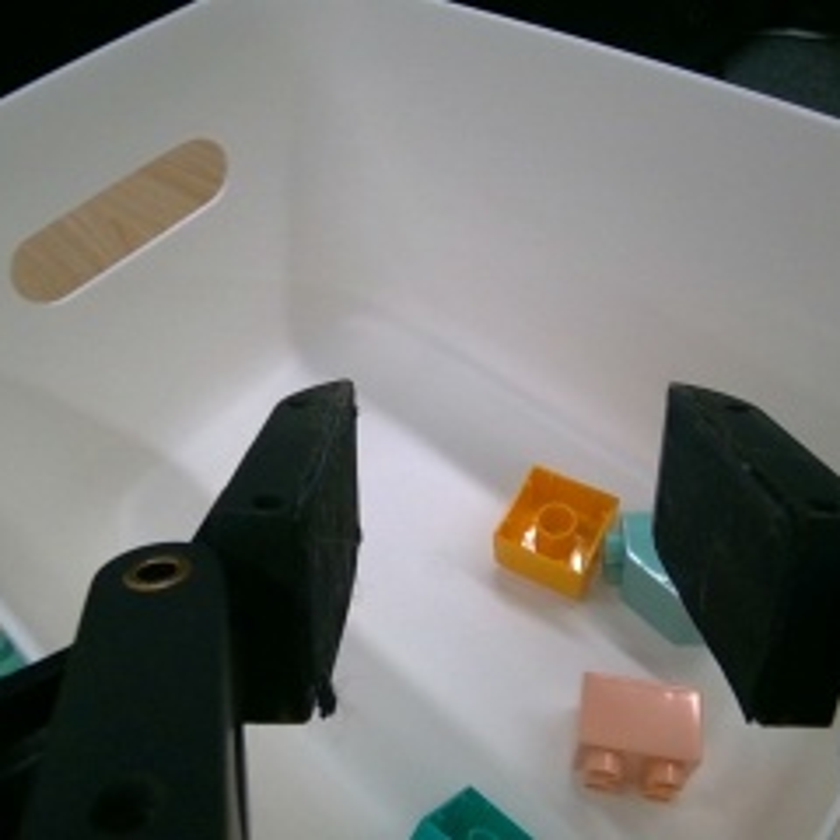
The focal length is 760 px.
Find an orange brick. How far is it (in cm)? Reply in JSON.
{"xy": [554, 526], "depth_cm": 25.5}
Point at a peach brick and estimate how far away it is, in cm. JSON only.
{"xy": [642, 733], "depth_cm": 19.8}
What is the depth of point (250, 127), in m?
0.269
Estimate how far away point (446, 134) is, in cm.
25.0
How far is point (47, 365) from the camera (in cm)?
25.2
